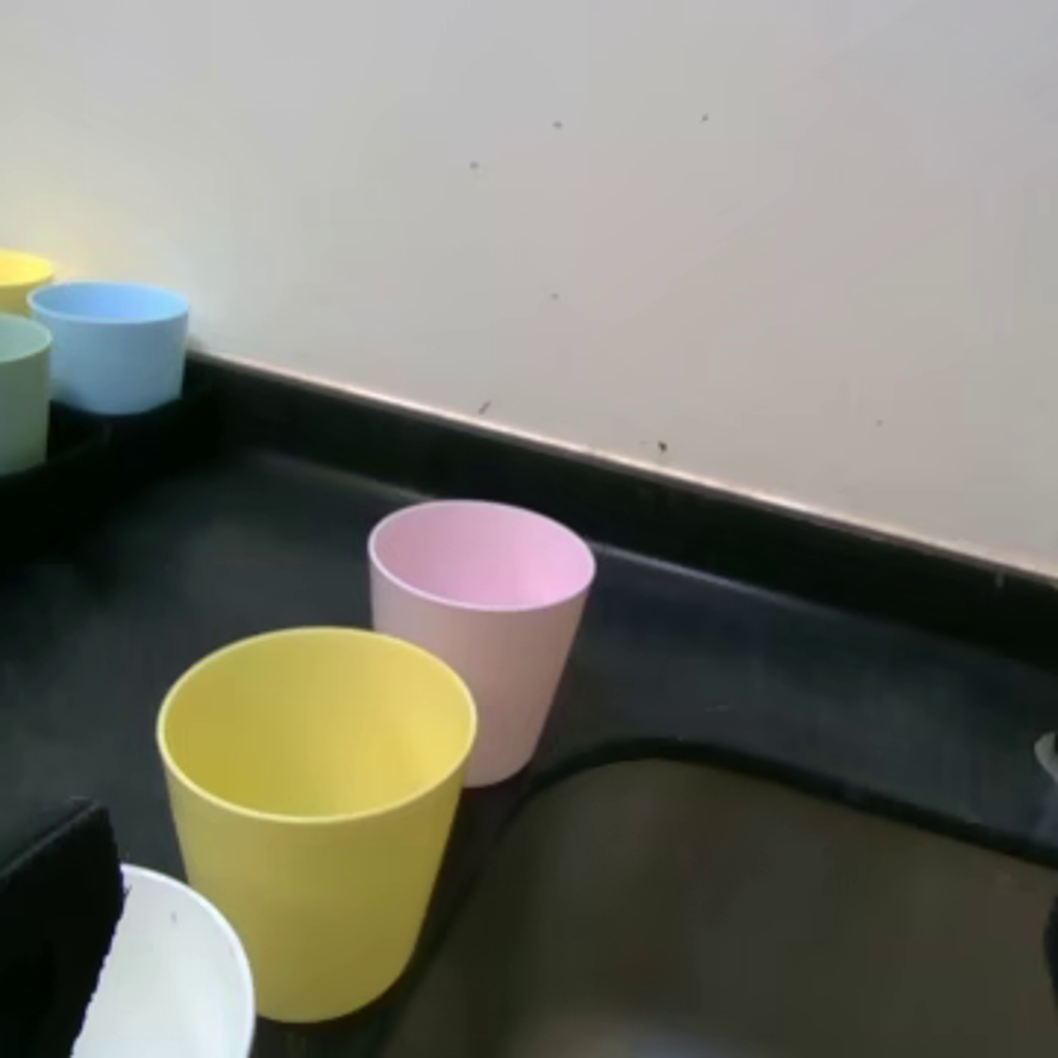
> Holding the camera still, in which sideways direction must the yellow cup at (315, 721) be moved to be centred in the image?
right
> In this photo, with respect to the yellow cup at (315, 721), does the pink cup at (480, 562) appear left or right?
right
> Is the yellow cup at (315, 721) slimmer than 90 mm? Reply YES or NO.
YES
